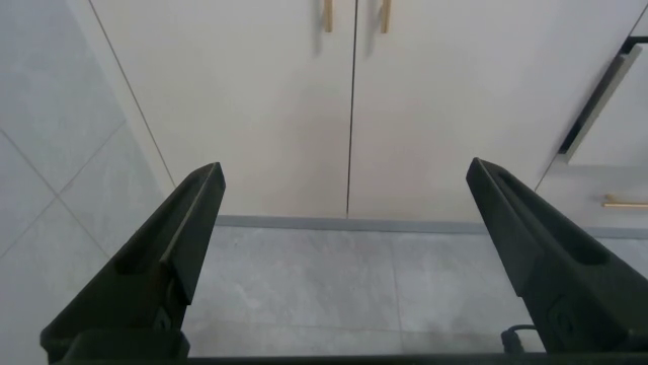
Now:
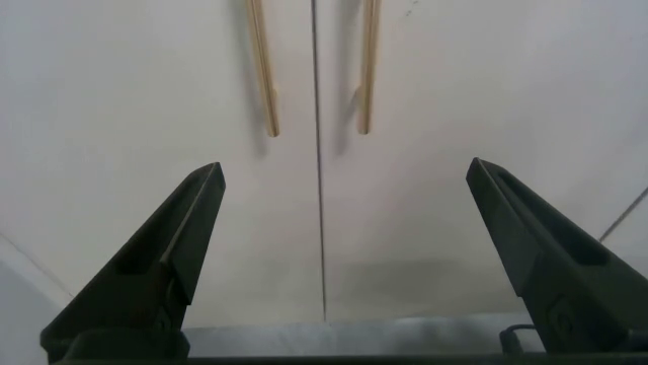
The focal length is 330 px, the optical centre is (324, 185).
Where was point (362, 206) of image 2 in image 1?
[380, 97]
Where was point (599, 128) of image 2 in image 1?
[535, 44]
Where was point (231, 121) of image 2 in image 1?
[306, 23]
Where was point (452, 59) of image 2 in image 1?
out of view
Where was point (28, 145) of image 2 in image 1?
[190, 33]
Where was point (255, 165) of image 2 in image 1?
[315, 57]
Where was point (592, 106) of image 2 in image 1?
[527, 27]
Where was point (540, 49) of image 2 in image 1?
out of view
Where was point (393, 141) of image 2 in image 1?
[400, 44]
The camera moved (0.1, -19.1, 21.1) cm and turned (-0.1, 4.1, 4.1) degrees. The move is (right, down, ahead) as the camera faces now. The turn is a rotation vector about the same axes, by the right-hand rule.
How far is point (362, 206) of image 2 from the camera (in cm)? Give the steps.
Same point in image 1: (380, 97)
Lens distortion: small
Without the rotation = (380, 97) rotated by (0.1, -4.1, -4.1) degrees = (350, 94)
Disparity in y = 94 - 206 = -112 px
Pixels from centre = 94 - 185 = -91 px
Depth = (focal length * move down - pixels from centre * move ahead) / disparity = (330 * (-19.1) - (-91) * 21.1) / (-112) = (-6303 - (-1920.1)) / (-112) = -4382.9 / (-112) = 39.1 cm
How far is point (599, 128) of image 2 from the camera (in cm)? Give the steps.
Same point in image 1: (535, 44)
Lens distortion: small
Without the rotation = (535, 44) rotated by (0.1, -4.1, -4.1) degrees = (493, 36)
Disparity in x = 493 - 599 = -106 px
Pixels from centre = 493 - 324 = 169 px
Depth = (focal length * move right - pixels from centre * move ahead) / disparity = (330 * 0.1 - 169 * 21.1) / (-106) = (33 - 3565.9) / (-106) = -3532.9 / (-106) = 33.3 cm
